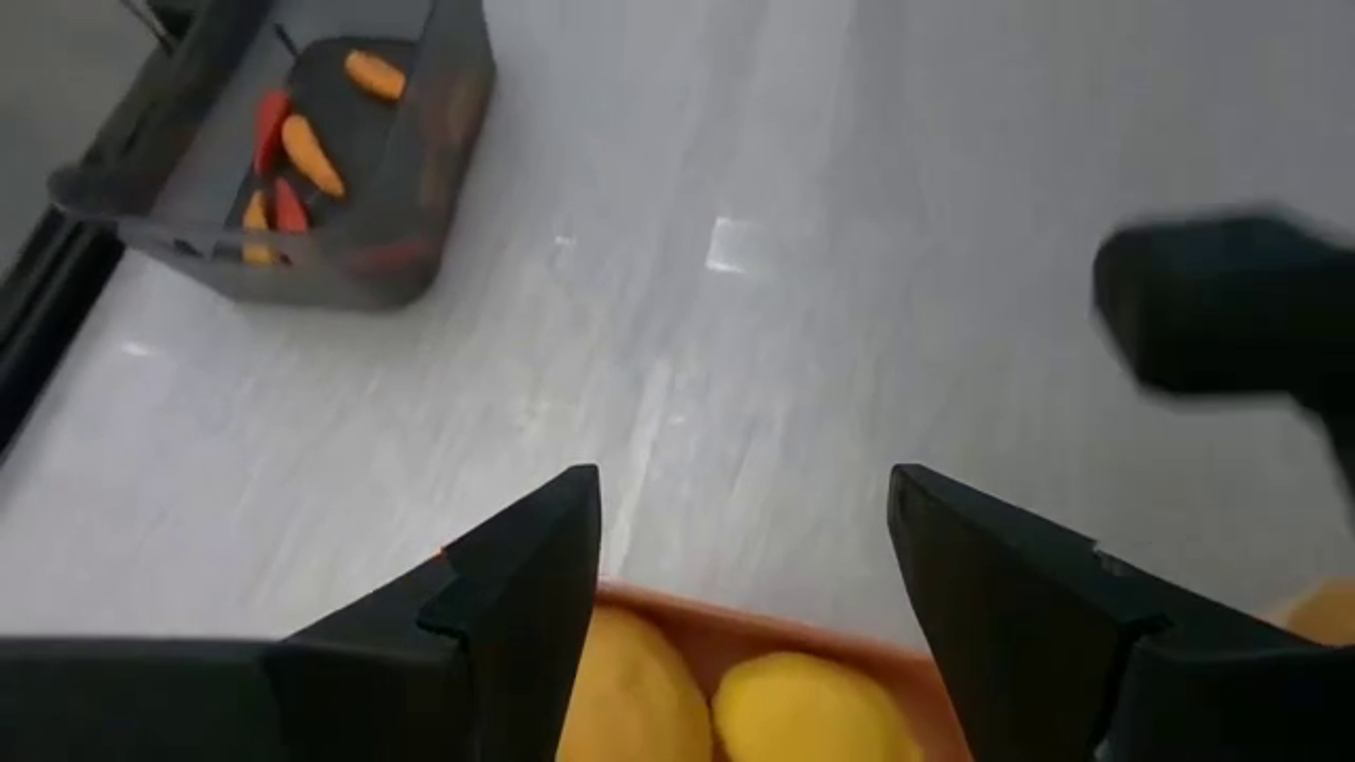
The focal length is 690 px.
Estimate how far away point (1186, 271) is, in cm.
14.2
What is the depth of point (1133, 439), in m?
0.297
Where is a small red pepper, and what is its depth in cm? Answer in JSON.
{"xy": [276, 106], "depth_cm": 37.2}
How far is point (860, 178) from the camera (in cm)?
35.4
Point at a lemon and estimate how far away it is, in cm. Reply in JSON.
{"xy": [801, 710], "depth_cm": 22.1}
